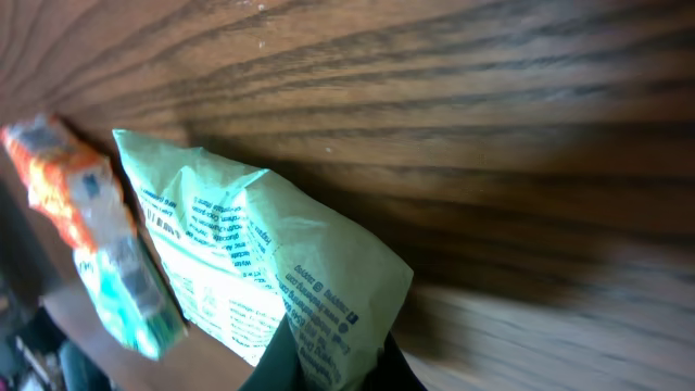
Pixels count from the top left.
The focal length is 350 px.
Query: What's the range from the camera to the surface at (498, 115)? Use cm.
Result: 6.8 centimeters
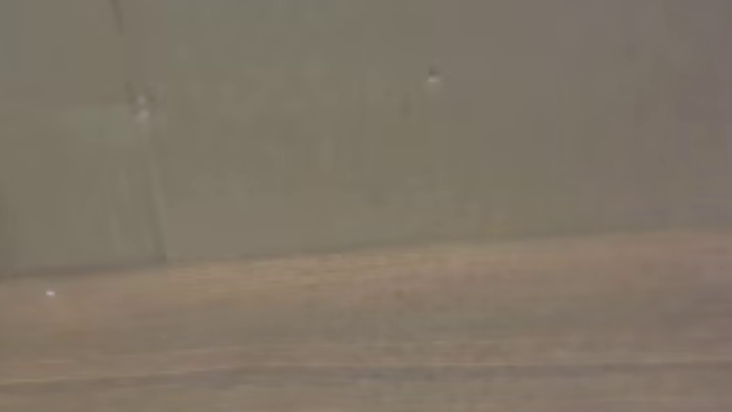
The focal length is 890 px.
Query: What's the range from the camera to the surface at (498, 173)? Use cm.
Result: 61.2 centimeters
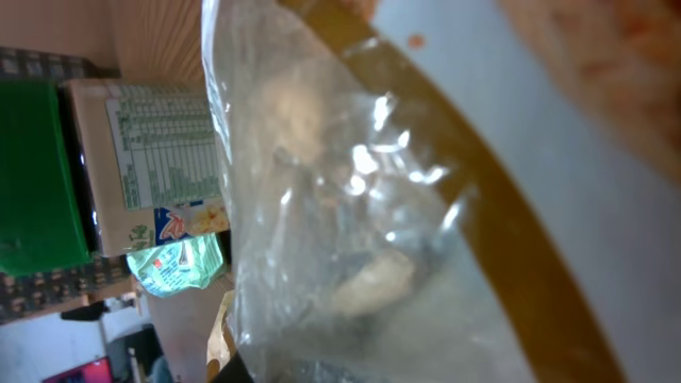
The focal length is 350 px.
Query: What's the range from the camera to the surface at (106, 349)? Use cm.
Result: 290.9 centimeters
